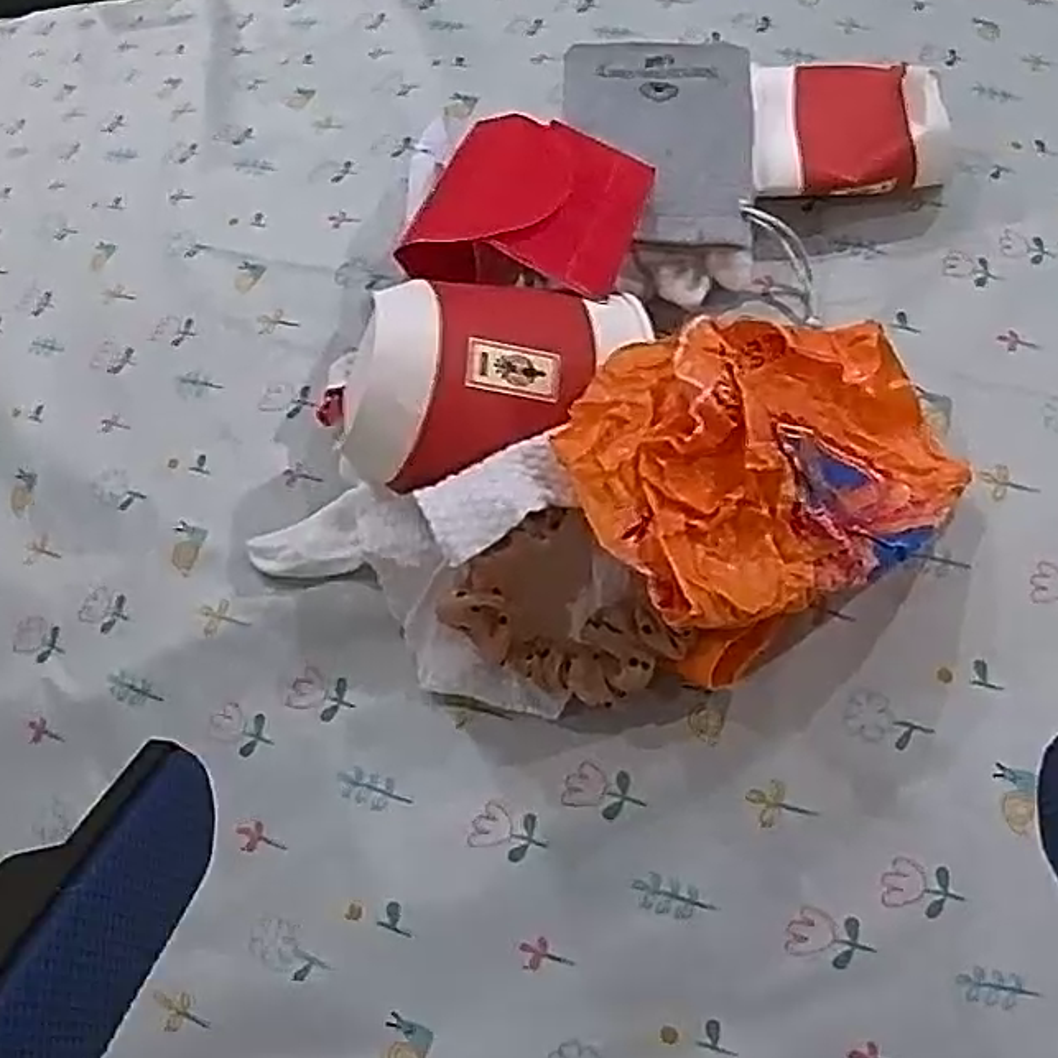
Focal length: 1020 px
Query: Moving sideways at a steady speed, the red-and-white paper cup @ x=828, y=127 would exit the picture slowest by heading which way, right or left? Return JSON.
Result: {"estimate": "left"}
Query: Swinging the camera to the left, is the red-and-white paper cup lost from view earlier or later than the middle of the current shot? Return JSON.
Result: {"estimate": "earlier"}
